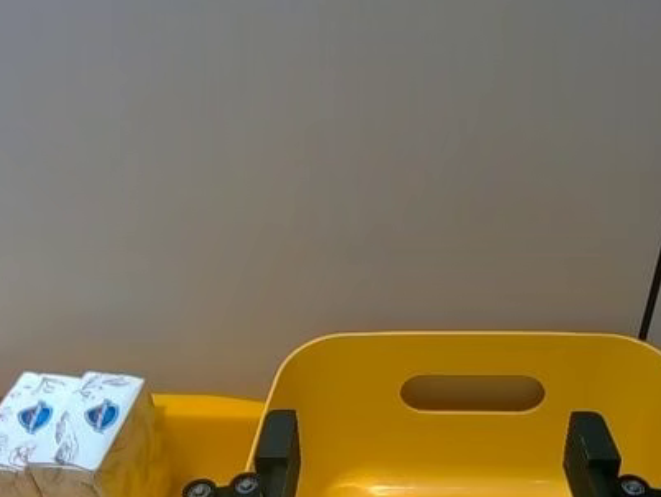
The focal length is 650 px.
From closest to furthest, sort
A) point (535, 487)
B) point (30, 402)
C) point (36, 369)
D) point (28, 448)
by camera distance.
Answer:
point (28, 448) < point (30, 402) < point (535, 487) < point (36, 369)

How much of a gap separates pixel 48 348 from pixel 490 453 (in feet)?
0.905

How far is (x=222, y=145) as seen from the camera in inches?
11.90

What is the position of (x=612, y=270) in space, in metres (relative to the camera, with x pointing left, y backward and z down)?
(-0.138, -0.304, 0.011)

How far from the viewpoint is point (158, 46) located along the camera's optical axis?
280 mm

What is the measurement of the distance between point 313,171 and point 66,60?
0.371ft

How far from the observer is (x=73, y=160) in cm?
32.2

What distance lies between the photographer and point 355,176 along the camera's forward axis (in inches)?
11.79

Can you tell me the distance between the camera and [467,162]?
11.21 inches

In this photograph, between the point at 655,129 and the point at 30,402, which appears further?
the point at 30,402

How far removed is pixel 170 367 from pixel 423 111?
22.5 cm

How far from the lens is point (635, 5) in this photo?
0.768 feet

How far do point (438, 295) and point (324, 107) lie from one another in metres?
0.113

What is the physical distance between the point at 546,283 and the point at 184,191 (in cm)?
18.3

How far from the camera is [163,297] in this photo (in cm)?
36.4

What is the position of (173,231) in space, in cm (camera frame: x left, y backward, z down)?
(7.8, -33.7, -0.8)

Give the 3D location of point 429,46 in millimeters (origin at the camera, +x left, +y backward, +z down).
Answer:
(-39, -258, -79)

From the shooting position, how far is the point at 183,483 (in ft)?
1.332

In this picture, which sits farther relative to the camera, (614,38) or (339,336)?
(339,336)

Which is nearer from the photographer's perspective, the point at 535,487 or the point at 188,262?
the point at 188,262

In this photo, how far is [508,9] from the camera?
24.4 centimetres

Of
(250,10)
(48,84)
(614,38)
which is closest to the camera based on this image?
(614,38)

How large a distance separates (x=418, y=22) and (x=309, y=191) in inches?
3.63
